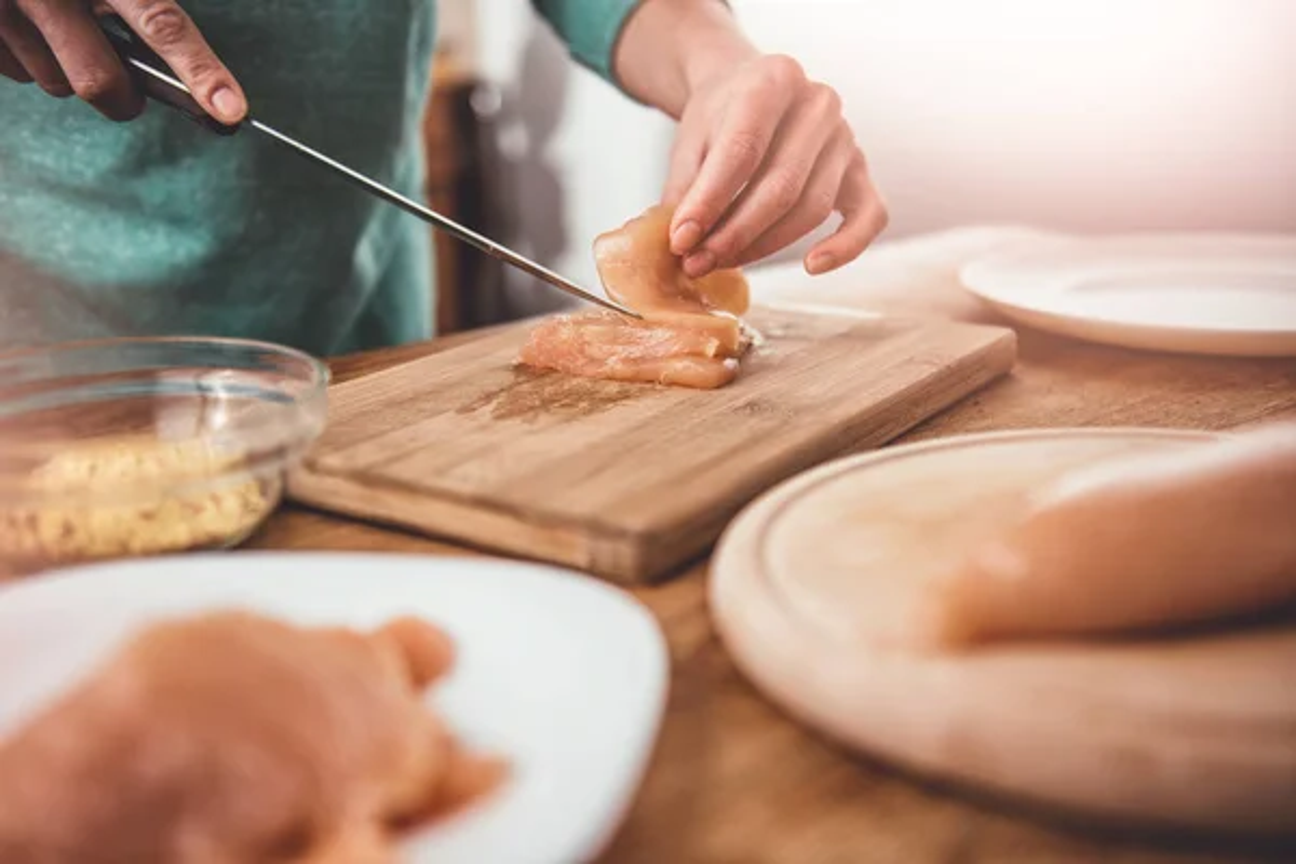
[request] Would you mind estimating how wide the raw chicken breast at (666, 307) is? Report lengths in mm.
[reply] About 77 millimeters across.
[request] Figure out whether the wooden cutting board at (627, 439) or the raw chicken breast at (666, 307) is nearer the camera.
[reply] Looks like the wooden cutting board.
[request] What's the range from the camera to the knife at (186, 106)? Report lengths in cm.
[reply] That's 83.1 centimeters.
